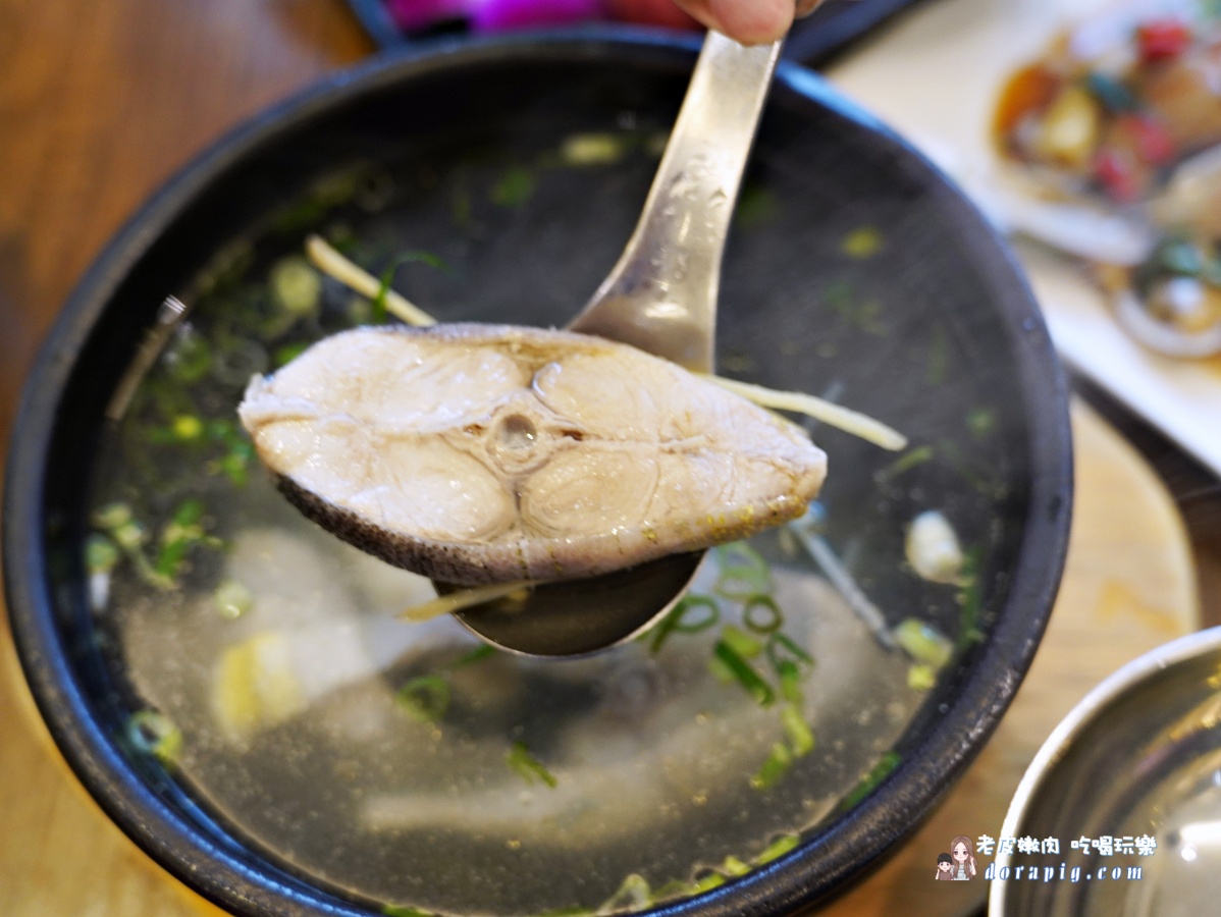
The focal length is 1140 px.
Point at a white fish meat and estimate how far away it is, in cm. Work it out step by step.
Position in the image: (522, 450)
Endpoints: (244, 422), (825, 475)
Size in the image = sqrt((825 - 244)**2 + (475 - 422)**2) = 583 px
Physical size ~ 9.0 cm
Depth = focal length * physical size / size in the image = 1140 * 9.0 / 583 = 17.6 cm
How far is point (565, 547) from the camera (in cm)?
17.2
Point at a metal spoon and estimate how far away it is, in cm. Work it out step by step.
Position in the image: (657, 325)
Endpoints: (565, 652), (735, 42)
Size in the image = sqrt((735 - 565)**2 + (652 - 42)**2) = 633 px
Physical size ~ 10.9 cm
Depth = focal length * physical size / size in the image = 1140 * 10.9 / 633 = 19.6 cm
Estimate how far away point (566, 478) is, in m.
0.177
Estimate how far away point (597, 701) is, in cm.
19.7
